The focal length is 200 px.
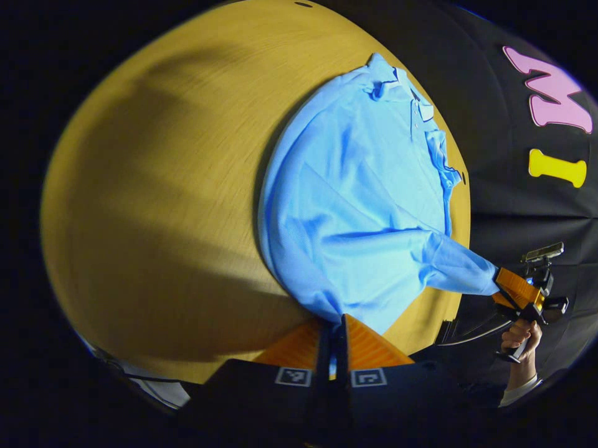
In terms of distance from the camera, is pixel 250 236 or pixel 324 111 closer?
pixel 250 236

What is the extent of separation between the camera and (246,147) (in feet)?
0.360

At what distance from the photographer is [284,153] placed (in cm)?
11.6

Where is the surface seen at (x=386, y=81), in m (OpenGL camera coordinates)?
(0.116, 0.249, -0.205)

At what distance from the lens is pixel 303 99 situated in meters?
0.133

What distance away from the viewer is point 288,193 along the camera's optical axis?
11.2cm

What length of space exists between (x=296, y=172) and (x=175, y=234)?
3.10 inches

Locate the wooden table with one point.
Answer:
(157, 187)

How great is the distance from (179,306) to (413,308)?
0.274m

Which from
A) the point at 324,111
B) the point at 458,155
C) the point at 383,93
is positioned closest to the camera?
the point at 324,111

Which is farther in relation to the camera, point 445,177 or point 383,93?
point 445,177

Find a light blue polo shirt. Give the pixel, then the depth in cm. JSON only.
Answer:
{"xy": [362, 205], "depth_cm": 15.3}

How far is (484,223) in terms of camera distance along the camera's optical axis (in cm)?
61.6

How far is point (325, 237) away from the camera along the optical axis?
13.3 centimetres

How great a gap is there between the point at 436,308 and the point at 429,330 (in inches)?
2.16

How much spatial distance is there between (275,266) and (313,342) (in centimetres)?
5.5

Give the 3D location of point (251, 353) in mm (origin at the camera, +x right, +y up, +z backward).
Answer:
(-35, -92, -99)

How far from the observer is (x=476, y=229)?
25.22 inches

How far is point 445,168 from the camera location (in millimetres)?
283
